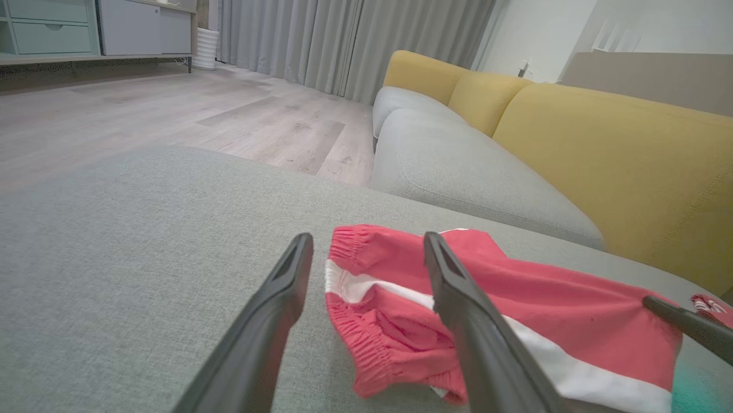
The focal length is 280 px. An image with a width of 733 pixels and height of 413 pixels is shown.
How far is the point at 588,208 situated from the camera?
80.7 centimetres

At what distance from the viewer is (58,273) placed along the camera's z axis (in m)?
0.18

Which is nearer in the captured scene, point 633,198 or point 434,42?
point 633,198

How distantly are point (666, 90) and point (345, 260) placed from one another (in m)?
1.44

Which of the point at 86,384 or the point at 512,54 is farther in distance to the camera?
the point at 512,54

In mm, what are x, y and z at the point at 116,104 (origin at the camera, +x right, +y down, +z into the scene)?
(-1313, -600, 1415)

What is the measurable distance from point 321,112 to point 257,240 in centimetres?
240.0

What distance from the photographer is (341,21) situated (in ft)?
10.13

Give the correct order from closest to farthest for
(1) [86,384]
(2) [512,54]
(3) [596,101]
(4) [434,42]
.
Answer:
1. (1) [86,384]
2. (3) [596,101]
3. (2) [512,54]
4. (4) [434,42]

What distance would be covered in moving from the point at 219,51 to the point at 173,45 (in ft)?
4.51

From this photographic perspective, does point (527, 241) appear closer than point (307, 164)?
Yes

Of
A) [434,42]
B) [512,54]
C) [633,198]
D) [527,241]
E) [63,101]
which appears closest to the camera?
[527,241]

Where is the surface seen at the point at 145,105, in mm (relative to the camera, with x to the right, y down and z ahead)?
(-1230, -634, 1517)

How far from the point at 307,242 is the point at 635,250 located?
0.88m

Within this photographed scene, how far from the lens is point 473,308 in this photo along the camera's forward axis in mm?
74

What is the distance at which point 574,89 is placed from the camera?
110.2 cm

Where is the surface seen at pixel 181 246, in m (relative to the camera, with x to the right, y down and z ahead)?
(-0.155, 0.023, 0.232)

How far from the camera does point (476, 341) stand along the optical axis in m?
0.07

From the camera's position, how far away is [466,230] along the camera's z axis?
329 millimetres

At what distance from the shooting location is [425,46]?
3188 mm

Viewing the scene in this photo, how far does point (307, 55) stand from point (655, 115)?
339.1 centimetres

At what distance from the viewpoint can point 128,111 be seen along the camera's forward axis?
4.540 feet

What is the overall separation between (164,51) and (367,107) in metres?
1.96
